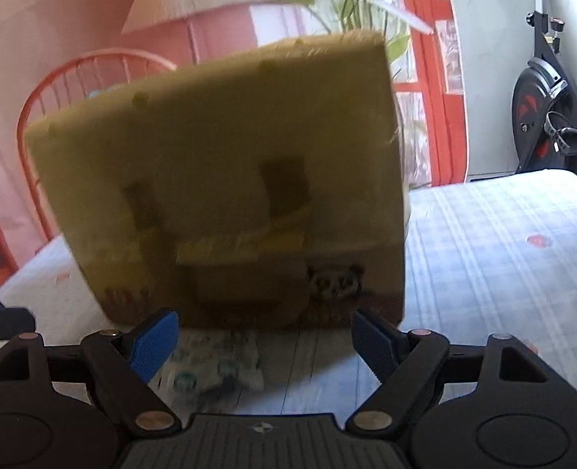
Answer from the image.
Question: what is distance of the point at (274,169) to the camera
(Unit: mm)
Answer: 230 mm.

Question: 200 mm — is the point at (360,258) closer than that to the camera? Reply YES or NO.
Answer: NO.

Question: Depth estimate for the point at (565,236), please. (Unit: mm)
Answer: 319 mm.

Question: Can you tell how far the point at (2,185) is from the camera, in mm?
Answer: 603 mm.

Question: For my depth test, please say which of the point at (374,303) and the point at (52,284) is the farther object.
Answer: The point at (52,284).

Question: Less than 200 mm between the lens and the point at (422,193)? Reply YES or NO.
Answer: NO.

